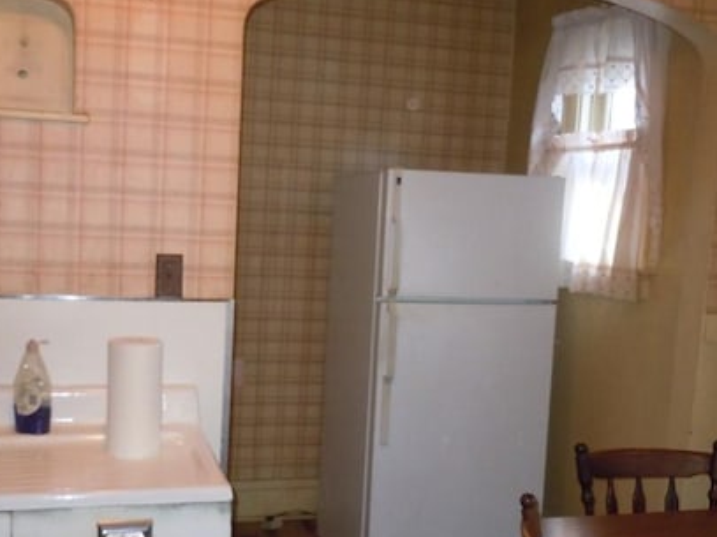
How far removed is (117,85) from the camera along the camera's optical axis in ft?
7.91

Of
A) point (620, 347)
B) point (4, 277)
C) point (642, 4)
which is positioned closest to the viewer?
point (4, 277)

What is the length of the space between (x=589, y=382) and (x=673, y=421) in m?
0.63

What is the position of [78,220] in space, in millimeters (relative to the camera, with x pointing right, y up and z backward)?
(-750, 128, -2414)

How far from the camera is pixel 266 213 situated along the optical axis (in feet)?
13.2

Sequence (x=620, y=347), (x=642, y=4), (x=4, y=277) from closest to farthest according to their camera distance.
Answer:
1. (x=4, y=277)
2. (x=642, y=4)
3. (x=620, y=347)

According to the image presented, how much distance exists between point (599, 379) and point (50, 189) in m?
2.37

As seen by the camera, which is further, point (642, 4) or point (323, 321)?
point (323, 321)

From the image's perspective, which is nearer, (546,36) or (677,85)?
(677,85)

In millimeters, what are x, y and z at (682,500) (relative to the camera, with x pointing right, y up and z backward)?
(1106, -797, -3183)

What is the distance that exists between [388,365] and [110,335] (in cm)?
117

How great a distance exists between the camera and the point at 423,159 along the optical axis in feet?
14.0

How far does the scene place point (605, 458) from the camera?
2.32 m

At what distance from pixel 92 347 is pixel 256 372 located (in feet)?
5.52

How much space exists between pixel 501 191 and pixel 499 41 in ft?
4.14

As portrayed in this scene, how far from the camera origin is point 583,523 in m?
2.04

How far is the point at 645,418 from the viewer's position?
11.4ft

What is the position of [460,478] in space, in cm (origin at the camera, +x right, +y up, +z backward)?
(38, -78, -341)

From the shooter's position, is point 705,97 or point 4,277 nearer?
point 4,277

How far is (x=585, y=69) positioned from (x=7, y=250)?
2427 millimetres

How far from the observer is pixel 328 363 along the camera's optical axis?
3.85m

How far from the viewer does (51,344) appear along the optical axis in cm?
238

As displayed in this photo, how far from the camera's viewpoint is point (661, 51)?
344 cm
